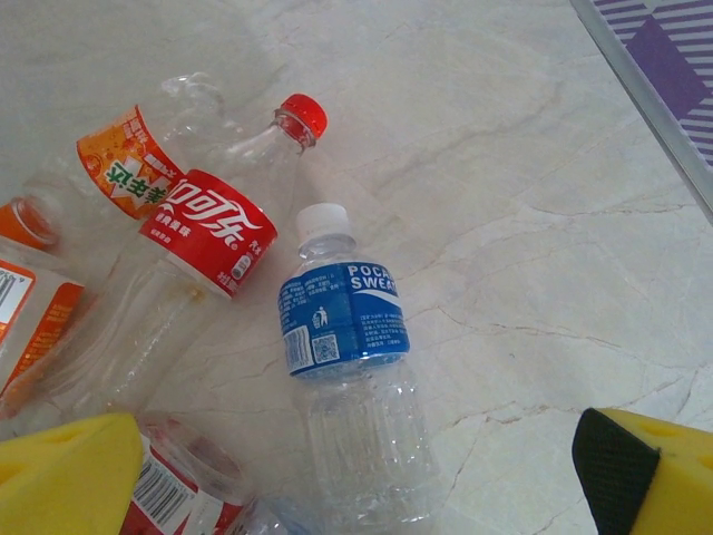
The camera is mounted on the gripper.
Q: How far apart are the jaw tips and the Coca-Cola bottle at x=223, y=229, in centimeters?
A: 15.8 centimeters.
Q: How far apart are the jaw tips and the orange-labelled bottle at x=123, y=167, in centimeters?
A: 21.7 centimeters.
